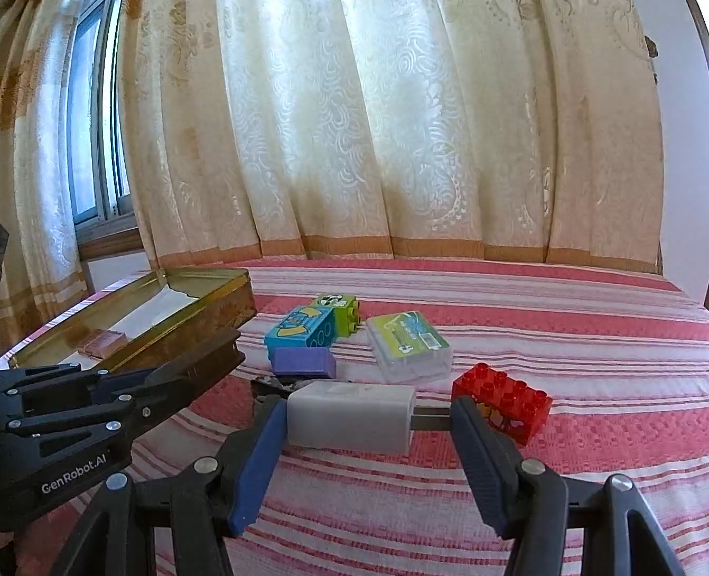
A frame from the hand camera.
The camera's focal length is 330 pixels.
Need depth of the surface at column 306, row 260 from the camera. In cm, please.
Somewhere near 58.1 cm.
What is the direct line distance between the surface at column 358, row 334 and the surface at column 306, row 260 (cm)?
Straight line: 29.7 cm.
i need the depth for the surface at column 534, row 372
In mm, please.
Estimated at 227 mm.
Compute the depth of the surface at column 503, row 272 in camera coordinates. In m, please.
About 0.448 m from the camera.
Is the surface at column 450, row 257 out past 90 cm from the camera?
No.
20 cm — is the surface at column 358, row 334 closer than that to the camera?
No.
